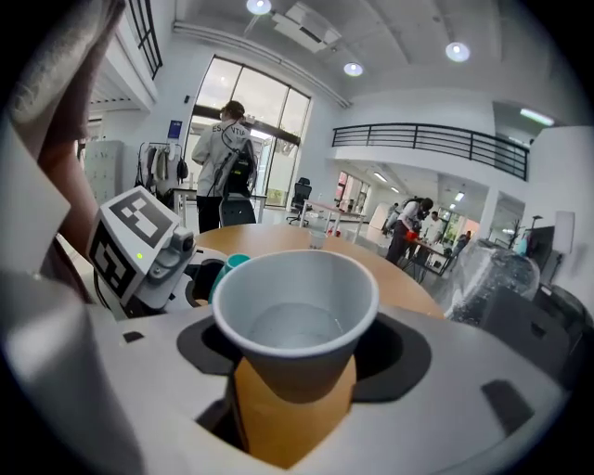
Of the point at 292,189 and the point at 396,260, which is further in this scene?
the point at 292,189

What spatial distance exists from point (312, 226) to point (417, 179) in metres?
3.887

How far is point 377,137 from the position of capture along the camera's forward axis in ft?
11.545

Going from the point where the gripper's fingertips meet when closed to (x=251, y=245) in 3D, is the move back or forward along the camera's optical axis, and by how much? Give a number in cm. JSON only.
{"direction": "forward", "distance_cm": 43.3}

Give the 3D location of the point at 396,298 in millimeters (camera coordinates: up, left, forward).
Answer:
(-230, -337, 400)

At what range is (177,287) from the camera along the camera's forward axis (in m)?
0.104

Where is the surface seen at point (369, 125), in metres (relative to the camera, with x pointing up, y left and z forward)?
(3.427, -2.271, 3.579)

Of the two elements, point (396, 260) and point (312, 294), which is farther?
point (396, 260)

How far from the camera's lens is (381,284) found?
470 mm

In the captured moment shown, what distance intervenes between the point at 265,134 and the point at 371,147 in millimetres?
3334

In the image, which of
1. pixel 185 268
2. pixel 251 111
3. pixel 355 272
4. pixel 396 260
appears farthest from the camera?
pixel 251 111

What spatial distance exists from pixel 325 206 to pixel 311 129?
11.418 ft

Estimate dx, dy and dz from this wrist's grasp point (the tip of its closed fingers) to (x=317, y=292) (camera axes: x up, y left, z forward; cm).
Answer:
(0.3, -2.2, 0.2)

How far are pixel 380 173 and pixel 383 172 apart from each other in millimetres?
448

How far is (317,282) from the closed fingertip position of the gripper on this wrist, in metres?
0.025

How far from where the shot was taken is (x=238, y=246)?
0.507m

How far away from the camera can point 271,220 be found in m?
3.680

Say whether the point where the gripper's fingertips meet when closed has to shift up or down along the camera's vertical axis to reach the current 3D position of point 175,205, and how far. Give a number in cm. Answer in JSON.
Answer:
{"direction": "up", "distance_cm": 38.8}

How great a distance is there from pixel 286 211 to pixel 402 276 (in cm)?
465.5

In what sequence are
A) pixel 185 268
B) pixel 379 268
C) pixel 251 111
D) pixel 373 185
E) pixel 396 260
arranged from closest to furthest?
pixel 185 268 < pixel 379 268 < pixel 396 260 < pixel 251 111 < pixel 373 185

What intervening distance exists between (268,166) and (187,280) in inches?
189.89

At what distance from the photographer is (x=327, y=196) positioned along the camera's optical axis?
5.672m

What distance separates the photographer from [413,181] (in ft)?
13.216

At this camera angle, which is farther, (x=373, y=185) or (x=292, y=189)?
(x=373, y=185)

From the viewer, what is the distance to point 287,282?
0.358 ft

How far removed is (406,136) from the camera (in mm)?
2832

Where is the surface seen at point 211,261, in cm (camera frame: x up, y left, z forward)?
(-3.8, 11.5, 16.3)
